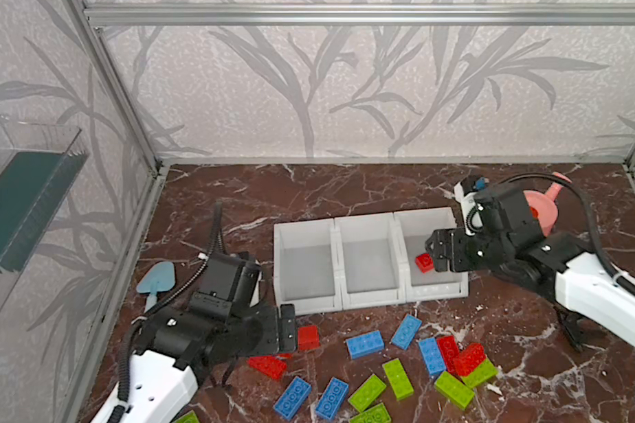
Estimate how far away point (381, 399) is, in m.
0.860
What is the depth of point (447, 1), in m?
0.970
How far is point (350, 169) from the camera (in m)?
1.216
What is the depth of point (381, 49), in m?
1.048
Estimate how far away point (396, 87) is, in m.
1.114
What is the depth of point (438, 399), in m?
0.867
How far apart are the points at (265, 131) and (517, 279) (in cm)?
77.3
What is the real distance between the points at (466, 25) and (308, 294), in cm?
61.7
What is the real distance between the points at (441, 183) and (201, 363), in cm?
77.3
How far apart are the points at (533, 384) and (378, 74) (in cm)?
68.7
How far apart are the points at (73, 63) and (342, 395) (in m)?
0.798
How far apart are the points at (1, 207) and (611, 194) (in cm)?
117.0
